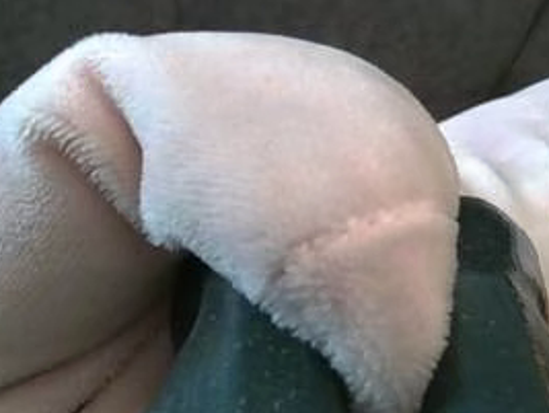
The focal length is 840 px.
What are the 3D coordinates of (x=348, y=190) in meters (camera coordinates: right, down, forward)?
(0.006, -0.001, 0.064)

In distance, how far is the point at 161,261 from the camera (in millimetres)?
83

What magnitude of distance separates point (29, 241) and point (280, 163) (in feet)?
0.091

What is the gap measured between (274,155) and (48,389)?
4.3 cm

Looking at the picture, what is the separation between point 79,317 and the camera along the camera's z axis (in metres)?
0.086

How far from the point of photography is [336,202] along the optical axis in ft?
0.207

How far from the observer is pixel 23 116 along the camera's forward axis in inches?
2.99

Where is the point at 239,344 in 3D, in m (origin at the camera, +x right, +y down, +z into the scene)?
(-0.003, 0.010, 0.061)

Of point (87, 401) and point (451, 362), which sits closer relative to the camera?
point (451, 362)

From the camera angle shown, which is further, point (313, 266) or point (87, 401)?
point (87, 401)

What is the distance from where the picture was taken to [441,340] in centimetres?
6.1

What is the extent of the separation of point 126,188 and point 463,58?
55.6 centimetres

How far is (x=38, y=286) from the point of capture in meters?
0.081

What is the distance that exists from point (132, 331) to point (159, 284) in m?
0.010

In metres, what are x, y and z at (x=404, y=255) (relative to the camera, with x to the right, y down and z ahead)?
(0.010, 0.004, 0.062)

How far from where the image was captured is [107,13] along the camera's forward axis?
0.522 metres

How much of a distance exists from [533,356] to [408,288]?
10 mm

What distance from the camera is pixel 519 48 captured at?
61.3 centimetres

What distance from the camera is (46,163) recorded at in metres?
0.076
